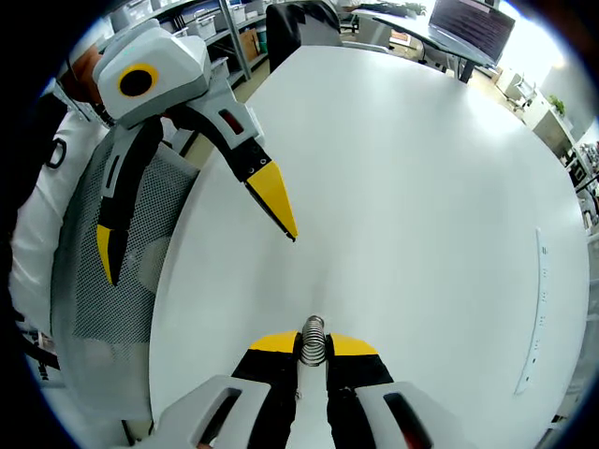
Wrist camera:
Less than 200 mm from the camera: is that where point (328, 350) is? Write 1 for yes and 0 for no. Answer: 1
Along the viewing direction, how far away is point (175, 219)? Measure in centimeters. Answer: Depth: 24.0 cm.
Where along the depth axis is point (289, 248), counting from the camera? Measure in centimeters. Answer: 20.0 cm, roughly.
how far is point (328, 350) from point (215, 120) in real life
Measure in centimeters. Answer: My estimate is 14.8 cm.
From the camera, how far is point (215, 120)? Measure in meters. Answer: It's roughly 0.096 m from the lens.
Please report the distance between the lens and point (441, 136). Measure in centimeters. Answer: 23.0 cm or so.
